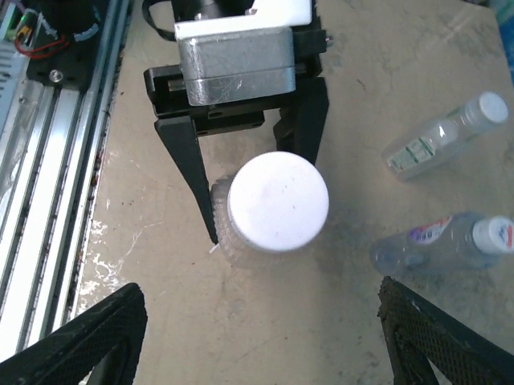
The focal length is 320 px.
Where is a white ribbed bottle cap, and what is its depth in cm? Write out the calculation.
Location: (487, 110)
Edges: (479, 96), (493, 127)
Size in pixels = √((493 − 479)² + (127 − 96)²) = 34 px
Actual size ≈ 3.8 cm
Distance = focal length × actual size / size in pixels = 320 × 3.8 / 34 = 35.8 cm
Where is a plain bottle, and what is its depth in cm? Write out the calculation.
Location: (438, 139)
Edges: (436, 118), (457, 153)
Size in pixels = √((457 − 436)² + (153 − 118)²) = 41 px
Actual size ≈ 5.4 cm
Distance = focal length × actual size / size in pixels = 320 × 5.4 / 41 = 42.1 cm
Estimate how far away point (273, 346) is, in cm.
37.1
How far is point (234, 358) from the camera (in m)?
0.357
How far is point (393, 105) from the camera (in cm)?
52.3
